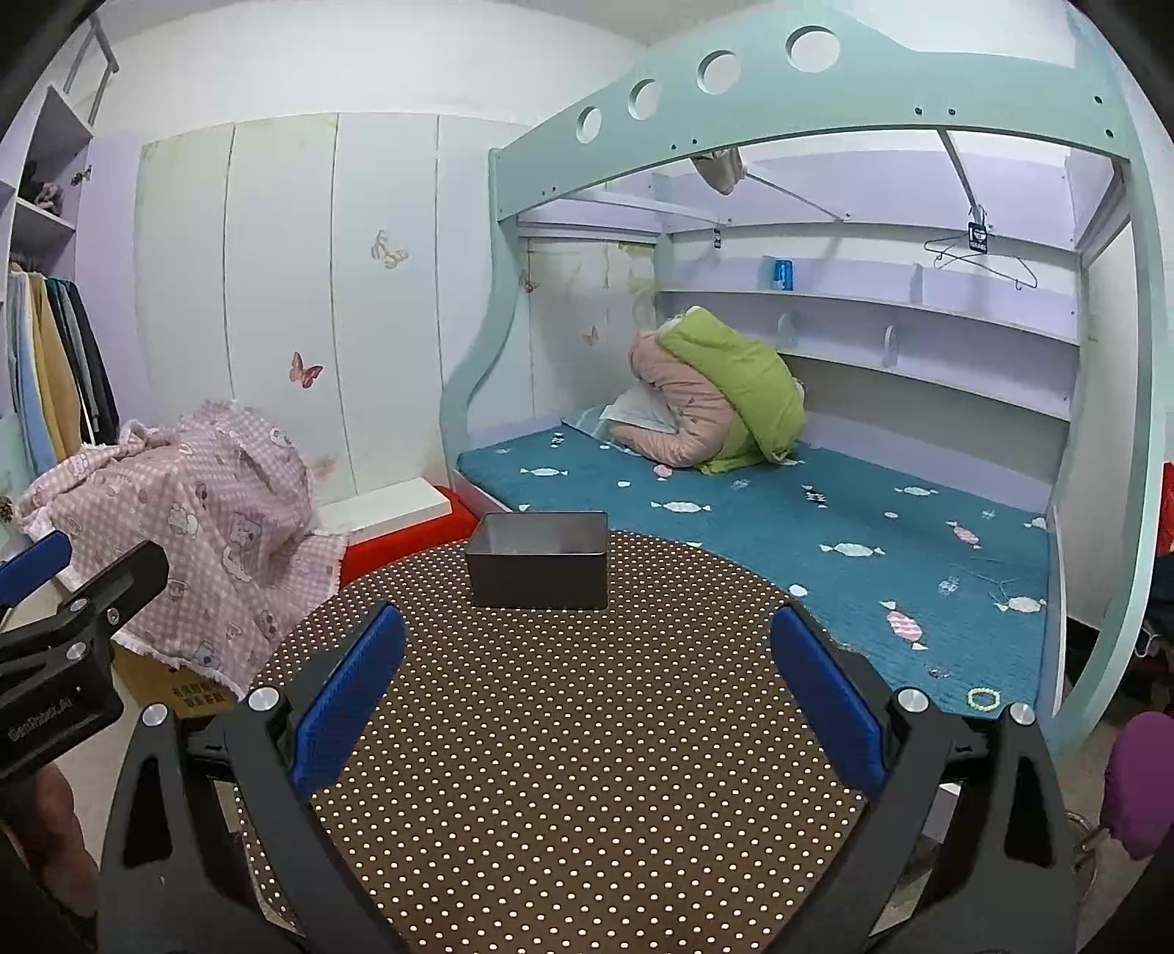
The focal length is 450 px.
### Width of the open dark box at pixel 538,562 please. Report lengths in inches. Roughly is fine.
approximately 6 inches

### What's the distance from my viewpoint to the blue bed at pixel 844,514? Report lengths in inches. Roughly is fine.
approximately 46 inches

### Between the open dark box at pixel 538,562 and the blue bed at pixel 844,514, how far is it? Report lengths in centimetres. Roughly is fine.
approximately 109 centimetres

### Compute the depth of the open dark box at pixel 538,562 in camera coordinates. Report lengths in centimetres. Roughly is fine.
approximately 44 centimetres

